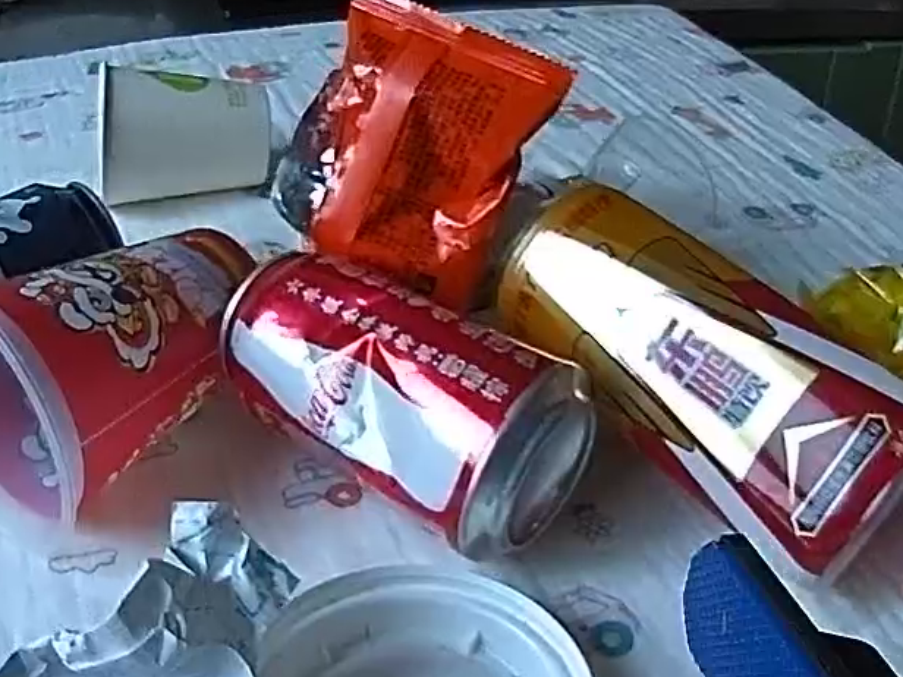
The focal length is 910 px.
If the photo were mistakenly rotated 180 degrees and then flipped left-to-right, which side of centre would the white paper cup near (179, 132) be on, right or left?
Left
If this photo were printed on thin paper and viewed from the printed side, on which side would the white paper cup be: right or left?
Left
